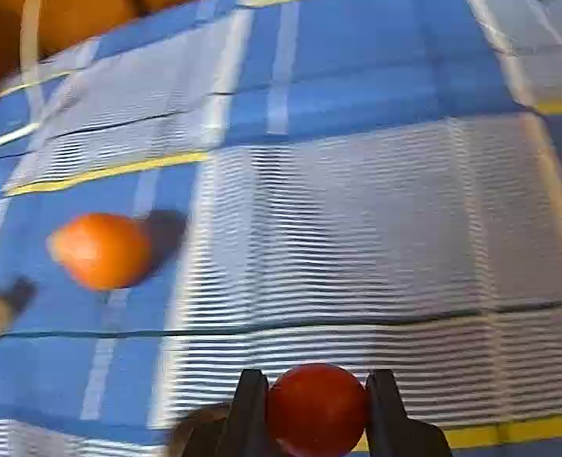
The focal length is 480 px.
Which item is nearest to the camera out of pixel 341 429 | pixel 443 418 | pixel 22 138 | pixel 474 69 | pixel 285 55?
pixel 341 429

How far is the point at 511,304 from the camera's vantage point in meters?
0.162

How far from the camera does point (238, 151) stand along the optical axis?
25.8 centimetres

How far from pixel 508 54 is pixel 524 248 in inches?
5.21

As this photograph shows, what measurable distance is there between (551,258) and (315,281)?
9.7 cm

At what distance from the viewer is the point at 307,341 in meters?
0.180

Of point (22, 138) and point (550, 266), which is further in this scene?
point (22, 138)

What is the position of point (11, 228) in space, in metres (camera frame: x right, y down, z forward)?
(-0.184, -0.002, 0.290)

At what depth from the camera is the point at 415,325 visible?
0.170 m

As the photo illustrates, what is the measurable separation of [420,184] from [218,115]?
0.437ft

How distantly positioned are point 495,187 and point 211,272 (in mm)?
133

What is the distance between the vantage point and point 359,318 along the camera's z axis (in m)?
0.179

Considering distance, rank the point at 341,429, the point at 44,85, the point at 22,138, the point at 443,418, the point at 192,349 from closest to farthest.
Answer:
the point at 341,429, the point at 443,418, the point at 192,349, the point at 22,138, the point at 44,85

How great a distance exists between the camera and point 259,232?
0.723 feet

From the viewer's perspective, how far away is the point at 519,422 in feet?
0.446

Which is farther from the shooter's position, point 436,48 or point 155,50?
point 155,50

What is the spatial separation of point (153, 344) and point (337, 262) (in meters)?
0.089

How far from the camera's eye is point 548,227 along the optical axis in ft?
0.574

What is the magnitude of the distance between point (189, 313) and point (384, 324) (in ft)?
0.283

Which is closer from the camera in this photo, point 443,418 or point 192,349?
point 443,418

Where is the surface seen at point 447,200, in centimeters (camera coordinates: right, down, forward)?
(7.2, -1.3, 19.9)

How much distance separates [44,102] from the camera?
0.383 metres

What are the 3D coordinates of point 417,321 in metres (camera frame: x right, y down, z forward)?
(0.051, 0.035, 0.171)
